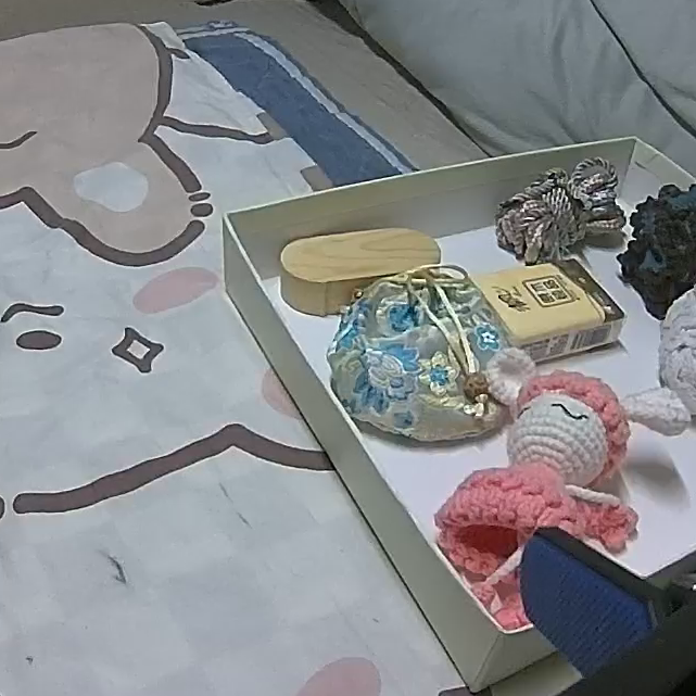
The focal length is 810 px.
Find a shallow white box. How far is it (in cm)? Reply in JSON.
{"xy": [245, 260], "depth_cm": 41.4}
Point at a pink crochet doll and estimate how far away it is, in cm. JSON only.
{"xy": [539, 455], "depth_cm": 32.6}
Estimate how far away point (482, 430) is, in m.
0.38
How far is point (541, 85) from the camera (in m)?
0.58
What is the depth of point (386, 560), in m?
0.33
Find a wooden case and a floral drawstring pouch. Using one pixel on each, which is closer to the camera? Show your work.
Wooden case: pixel (365, 265), depth: about 44.0 cm
Floral drawstring pouch: pixel (403, 357), depth: about 37.4 cm
Compare the depths: 37.4 < 44.0
Answer: floral drawstring pouch
